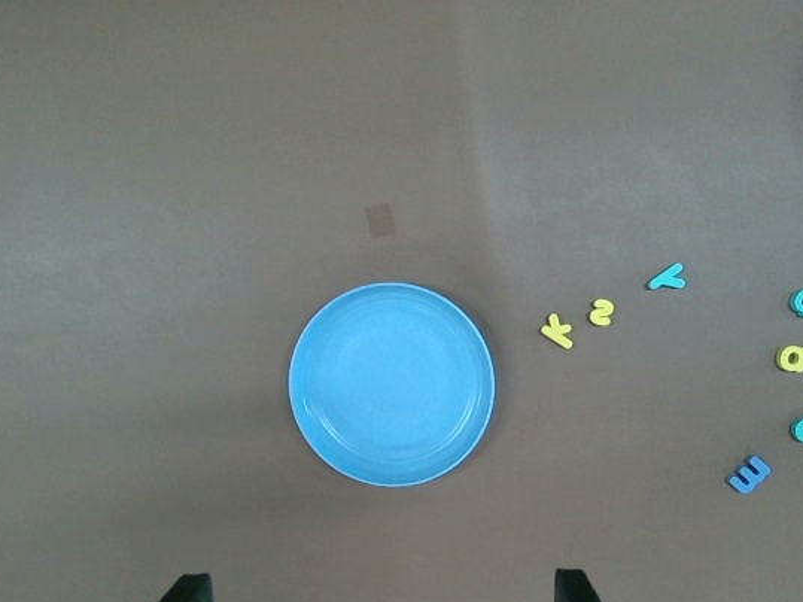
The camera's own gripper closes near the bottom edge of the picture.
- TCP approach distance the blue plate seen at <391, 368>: 41 centimeters
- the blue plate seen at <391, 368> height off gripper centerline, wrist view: 2 centimeters up
